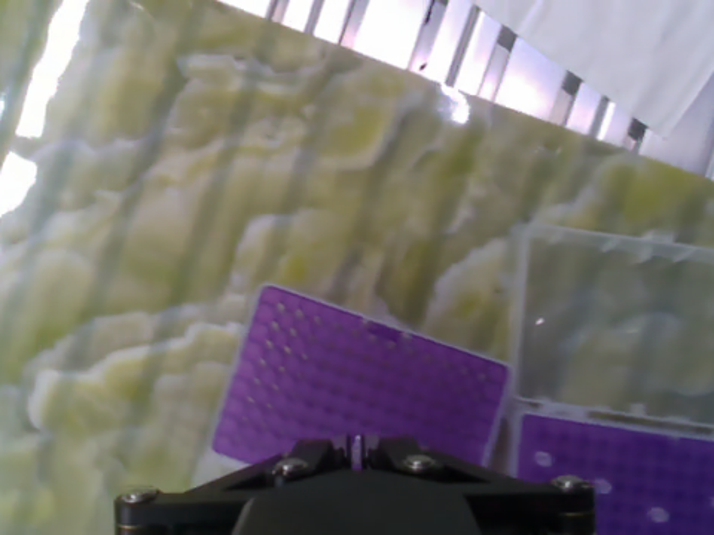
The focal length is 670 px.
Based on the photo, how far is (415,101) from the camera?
0.353 m

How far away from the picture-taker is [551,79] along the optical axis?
352mm

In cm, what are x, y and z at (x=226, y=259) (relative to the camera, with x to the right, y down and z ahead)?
(-6.9, -0.4, 35.4)

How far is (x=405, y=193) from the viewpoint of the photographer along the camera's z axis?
0.352 m

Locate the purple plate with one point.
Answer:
[653, 474]

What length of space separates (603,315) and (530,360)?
4.4cm

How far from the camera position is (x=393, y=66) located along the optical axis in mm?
353

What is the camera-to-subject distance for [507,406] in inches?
12.63

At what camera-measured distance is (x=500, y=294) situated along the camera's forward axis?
35.0 centimetres

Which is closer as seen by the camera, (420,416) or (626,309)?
(420,416)

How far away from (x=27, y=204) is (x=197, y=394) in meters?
0.135

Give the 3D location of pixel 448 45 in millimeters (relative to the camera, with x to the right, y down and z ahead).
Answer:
(48, -117, 354)

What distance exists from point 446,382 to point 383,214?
0.316 ft

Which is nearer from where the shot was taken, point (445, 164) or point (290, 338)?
point (290, 338)

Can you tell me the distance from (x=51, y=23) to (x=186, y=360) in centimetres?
19.3

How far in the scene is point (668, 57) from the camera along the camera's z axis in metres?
0.350

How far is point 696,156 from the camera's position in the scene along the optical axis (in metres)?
0.350
